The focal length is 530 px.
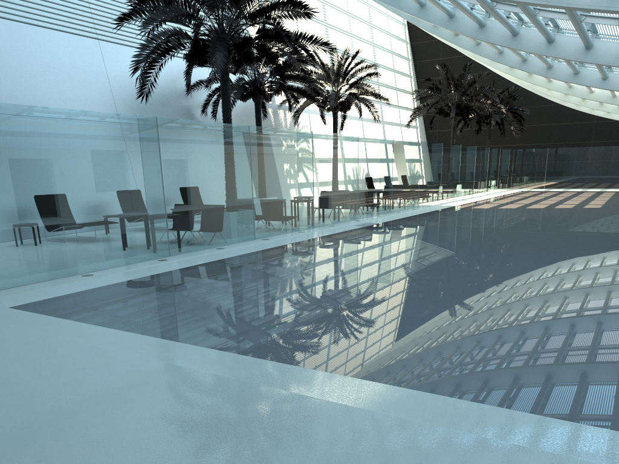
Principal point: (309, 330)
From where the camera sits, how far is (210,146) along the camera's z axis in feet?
36.9

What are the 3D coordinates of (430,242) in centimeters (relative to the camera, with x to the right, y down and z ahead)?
(281, -203, 1224)

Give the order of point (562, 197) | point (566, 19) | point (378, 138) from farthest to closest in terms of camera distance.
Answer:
point (562, 197) > point (378, 138) > point (566, 19)

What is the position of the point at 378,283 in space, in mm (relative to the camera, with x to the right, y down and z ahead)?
(1058, -718, 8055)

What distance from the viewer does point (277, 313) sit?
646cm

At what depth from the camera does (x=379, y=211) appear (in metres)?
19.0

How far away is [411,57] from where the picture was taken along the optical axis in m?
39.3

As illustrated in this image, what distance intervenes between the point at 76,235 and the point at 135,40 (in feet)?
40.2

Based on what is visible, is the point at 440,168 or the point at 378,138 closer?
the point at 378,138

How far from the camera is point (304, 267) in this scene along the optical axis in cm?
943

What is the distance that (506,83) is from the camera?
36.6m

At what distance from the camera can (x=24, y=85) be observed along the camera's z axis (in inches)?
569

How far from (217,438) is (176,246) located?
26.6ft

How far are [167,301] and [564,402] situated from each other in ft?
16.9

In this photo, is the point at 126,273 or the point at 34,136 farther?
the point at 126,273

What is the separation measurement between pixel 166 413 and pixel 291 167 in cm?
1129

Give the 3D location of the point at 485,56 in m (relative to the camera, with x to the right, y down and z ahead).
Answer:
(6.72, -10.47, 20.16)

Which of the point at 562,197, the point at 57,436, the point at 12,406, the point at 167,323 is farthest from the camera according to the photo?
the point at 562,197

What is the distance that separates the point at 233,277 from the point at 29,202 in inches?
130

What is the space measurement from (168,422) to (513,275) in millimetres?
6569

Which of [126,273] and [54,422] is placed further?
[126,273]

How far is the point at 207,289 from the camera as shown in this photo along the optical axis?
7861 mm

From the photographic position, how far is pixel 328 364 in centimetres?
474
